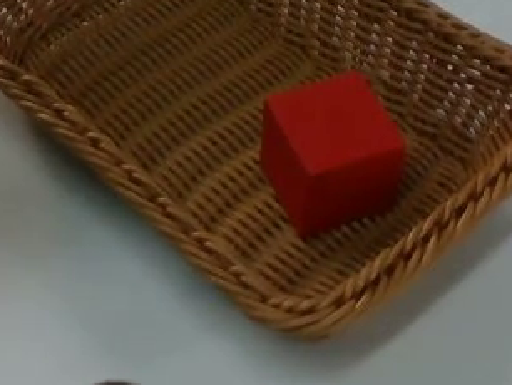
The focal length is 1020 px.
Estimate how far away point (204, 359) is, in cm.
44.8
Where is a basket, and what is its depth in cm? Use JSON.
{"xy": [139, 15], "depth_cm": 58.4}
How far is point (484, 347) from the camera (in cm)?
45.0
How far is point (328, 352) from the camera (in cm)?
44.9
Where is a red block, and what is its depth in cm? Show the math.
Pixel: (333, 148)
Endpoints: (310, 84), (354, 218)
Apparent size = sqrt((354 - 310)^2 + (218 - 84)^2) = 141 px
True size ≈ 6.6 cm
Distance = focal length * true size / apparent size = 1020 * 6.6 / 141 = 47.7 cm
